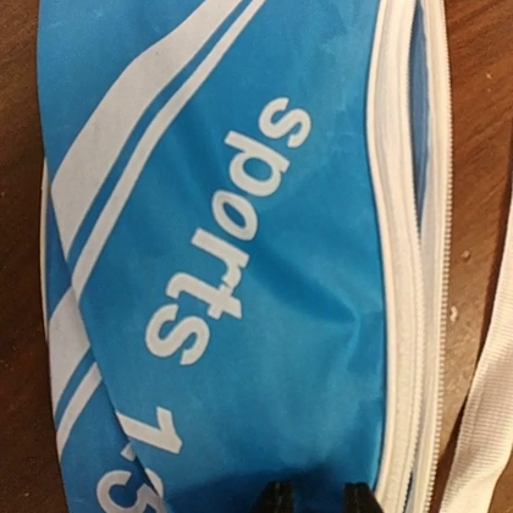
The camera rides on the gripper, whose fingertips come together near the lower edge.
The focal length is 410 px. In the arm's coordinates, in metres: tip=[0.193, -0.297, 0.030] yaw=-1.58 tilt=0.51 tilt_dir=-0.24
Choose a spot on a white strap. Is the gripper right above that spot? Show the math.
White strap: pixel (494, 404)
Where the gripper would land: (315, 494)
Offset right in the picture ≈ 0.064 m
Offset up in the picture ≈ 0.016 m
Picture right, in the arm's axes = (cos(yaw), sin(yaw)) = (cos(-1.58), sin(-1.58)) = (-0.009, -1.000)
Picture up, in the arm's axes = (-sin(yaw), cos(yaw)) = (1.000, -0.009)
Move = offset right × picture right + offset up × picture up = 0.064 × (-0.009, -1.000) + 0.016 × (1.000, -0.009) = (0.015, -0.064) m
Goal = tip + move = (0.193, -0.297) + (0.015, -0.064) = (0.208, -0.361) m
Length of the move = √(0.015² + (-0.064)²) = 0.066 m
Lined up (within 0.02 m)? 0.066 ≥ 0.02, so no
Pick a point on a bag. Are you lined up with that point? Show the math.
Bag: pixel (247, 183)
Where the gripper would land: (315, 494)
Offset right in the picture ≈ -0.018 m
Offset up in the picture ≈ 0.081 m
Picture right, in the arm's axes = (cos(yaw), sin(yaw)) = (cos(-1.58), sin(-1.58)) = (-0.009, -1.000)
Picture up, in the arm's axes = (-sin(yaw), cos(yaw)) = (1.000, -0.009)
Move = offset right × picture right + offset up × picture up = -0.018 × (-0.009, -1.000) + 0.081 × (1.000, -0.009) = (0.081, 0.017) m
Goal = tip + move = (0.193, -0.297) + (0.081, 0.017) = (0.274, -0.280) m
Length of the move = √(0.081² + 0.017²) = 0.083 m
Lined up (within 0.02 m)? 0.083 ≥ 0.02, so no
